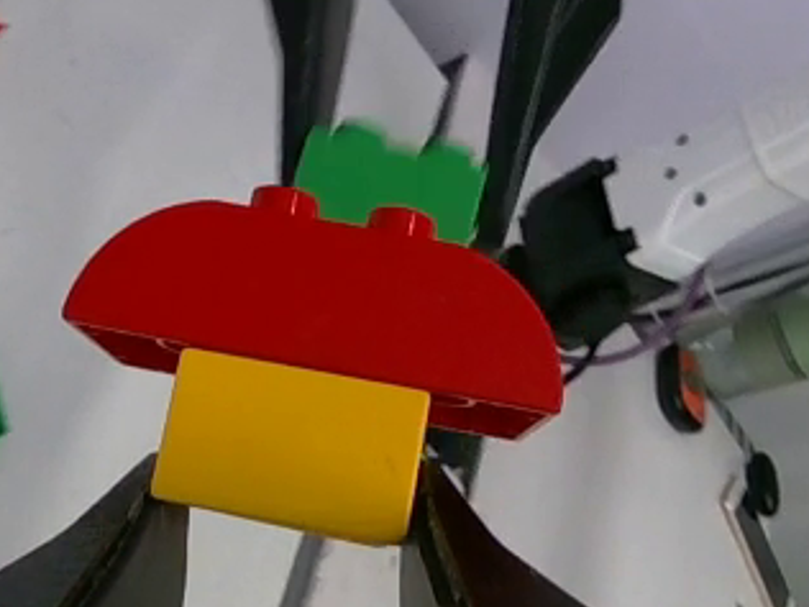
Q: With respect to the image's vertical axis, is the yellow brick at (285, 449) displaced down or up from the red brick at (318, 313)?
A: Down
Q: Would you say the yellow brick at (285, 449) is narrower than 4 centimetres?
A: Yes
